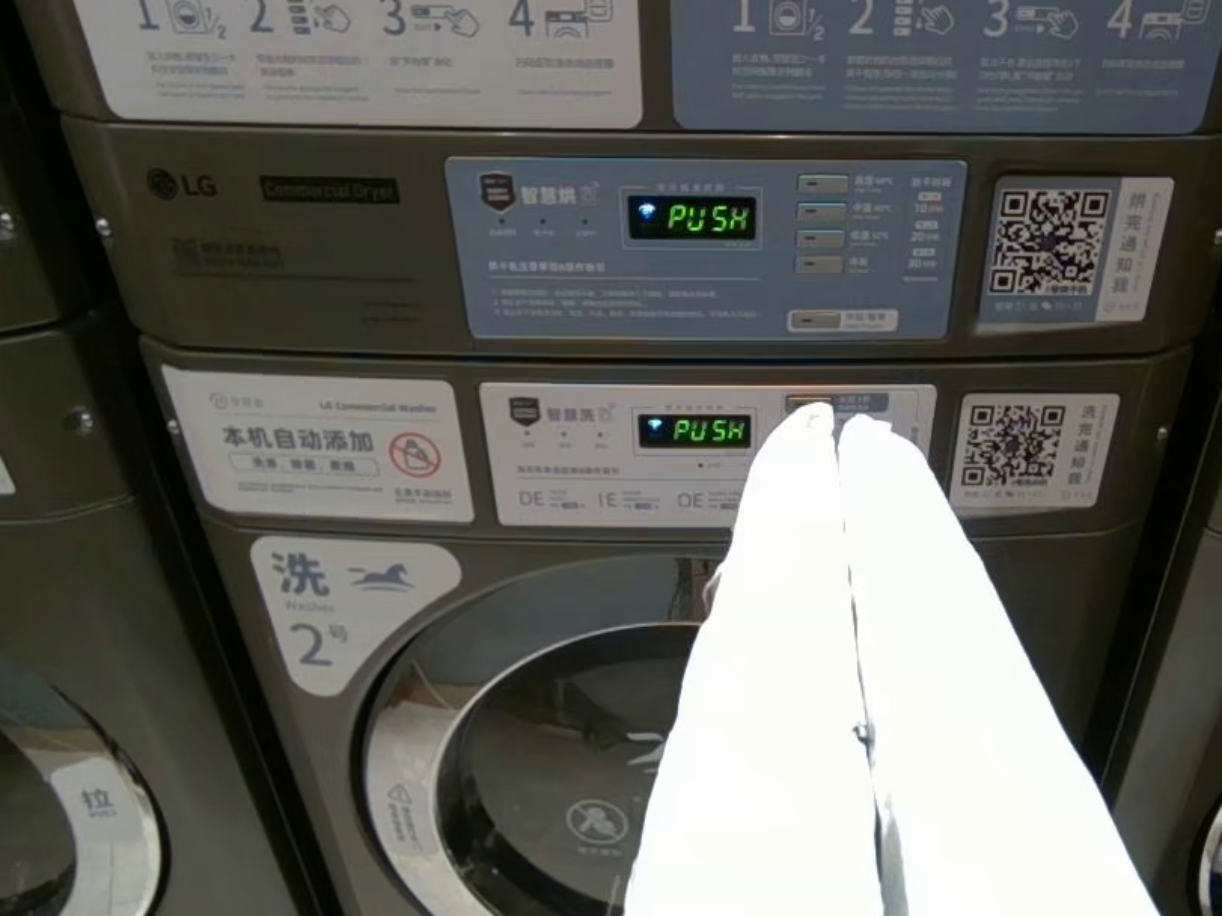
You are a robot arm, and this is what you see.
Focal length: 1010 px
For the QR code sticker at pixel (x=1049, y=228) to get to the display at pixel (x=666, y=217), it must be dragged across the image to the left.
To place the QR label at pixel (x=1028, y=461) at the display at pixel (x=666, y=217), the robot would have to move it horizontally to the left in the image.
In this shot, the vertical image direction of the QR label at pixel (x=1028, y=461) with respect to the QR code sticker at pixel (x=1049, y=228) is down.
